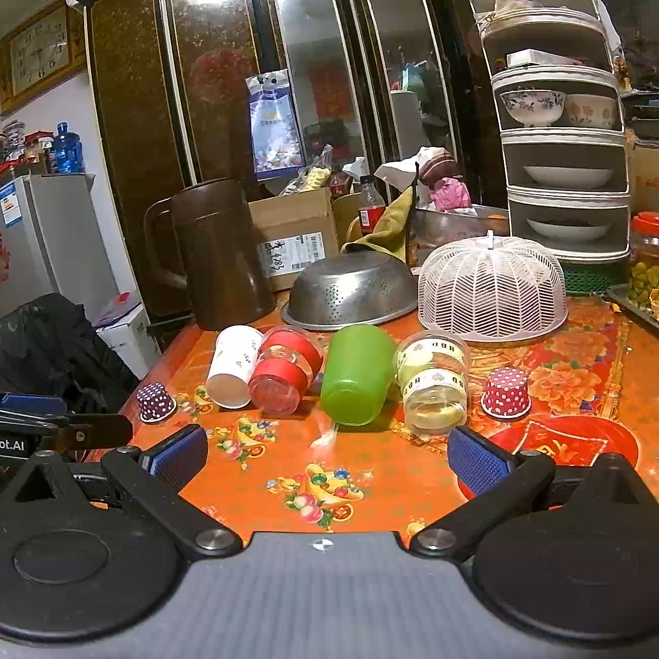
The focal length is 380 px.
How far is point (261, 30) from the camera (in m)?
0.918
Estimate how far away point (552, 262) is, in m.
0.429
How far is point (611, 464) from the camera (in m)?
0.071
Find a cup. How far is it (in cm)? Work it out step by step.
Pixel: (238, 344)
Endpoints: (224, 407), (242, 325)
Size in pixels = √((242 − 224)² + (407 − 325)²) = 84 px
Real size ≈ 9.8 cm
Distance from the camera = focal length × real size / size in pixels = 380 × 9.8 / 84 = 44.3 cm
